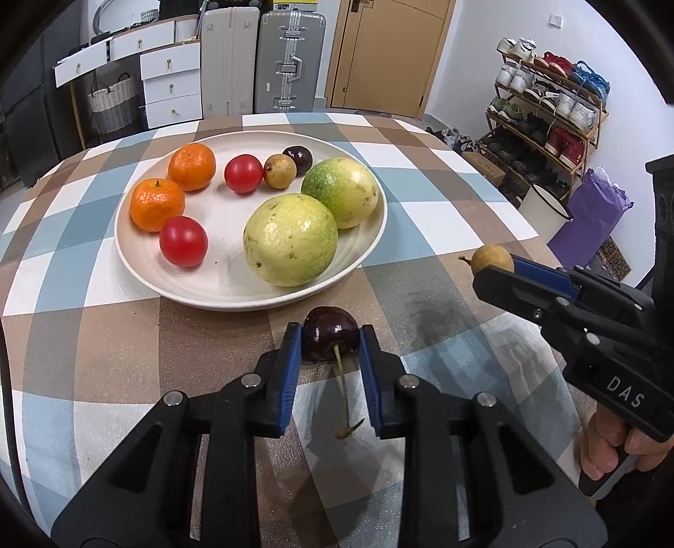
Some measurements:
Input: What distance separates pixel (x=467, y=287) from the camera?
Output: about 19.9 cm
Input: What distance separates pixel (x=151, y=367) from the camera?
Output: about 11.9 cm
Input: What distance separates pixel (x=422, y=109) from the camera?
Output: about 213.8 cm
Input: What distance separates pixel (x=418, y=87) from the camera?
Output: about 193.6 cm
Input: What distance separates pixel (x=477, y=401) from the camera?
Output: about 6.2 cm
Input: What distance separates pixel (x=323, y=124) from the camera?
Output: about 37.7 cm
